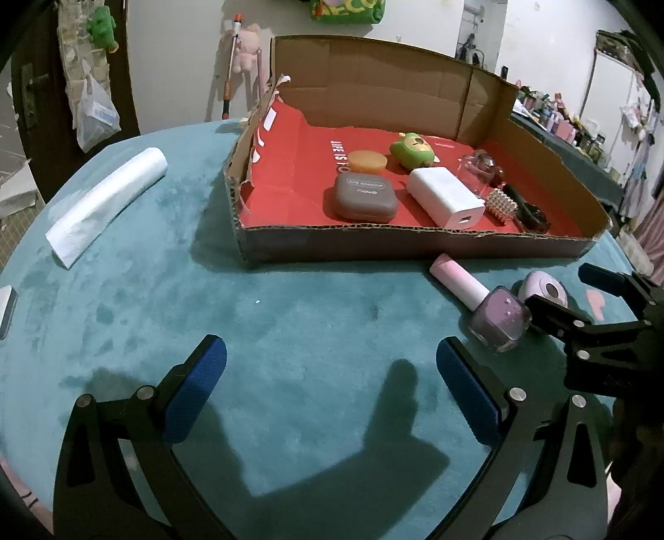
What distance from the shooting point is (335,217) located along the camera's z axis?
0.612 feet

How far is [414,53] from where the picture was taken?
24.1 centimetres

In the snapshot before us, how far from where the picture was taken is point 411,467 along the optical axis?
3.39 inches

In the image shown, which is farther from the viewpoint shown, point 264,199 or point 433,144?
point 433,144

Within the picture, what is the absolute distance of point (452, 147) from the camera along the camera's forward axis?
32.7 cm

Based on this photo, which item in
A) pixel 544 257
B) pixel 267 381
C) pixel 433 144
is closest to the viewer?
pixel 267 381

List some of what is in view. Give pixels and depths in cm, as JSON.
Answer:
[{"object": "round bench", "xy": [125, 316], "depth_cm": 12.1}, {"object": "round teal plush desk", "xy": [291, 316], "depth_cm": 13.6}]

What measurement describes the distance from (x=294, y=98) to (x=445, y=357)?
0.337 metres

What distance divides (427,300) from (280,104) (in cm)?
28.4

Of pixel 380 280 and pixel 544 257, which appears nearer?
pixel 380 280

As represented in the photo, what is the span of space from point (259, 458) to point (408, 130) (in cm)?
40.6

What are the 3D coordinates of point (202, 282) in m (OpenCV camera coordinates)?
(-0.078, 0.011, 0.144)

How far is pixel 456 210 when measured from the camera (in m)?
0.170

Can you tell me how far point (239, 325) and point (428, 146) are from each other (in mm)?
235

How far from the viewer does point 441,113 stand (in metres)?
0.310

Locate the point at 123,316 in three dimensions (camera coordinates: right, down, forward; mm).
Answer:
(-130, 32, 121)

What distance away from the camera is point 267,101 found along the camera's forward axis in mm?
209

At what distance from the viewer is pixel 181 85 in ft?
2.983
